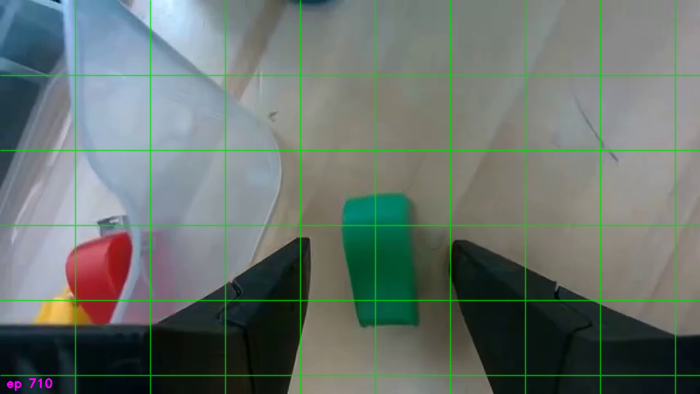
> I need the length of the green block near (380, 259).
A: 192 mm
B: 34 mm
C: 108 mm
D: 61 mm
B: 34 mm
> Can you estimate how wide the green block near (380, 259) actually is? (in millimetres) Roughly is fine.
17 mm
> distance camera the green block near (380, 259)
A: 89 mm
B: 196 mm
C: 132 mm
A: 89 mm
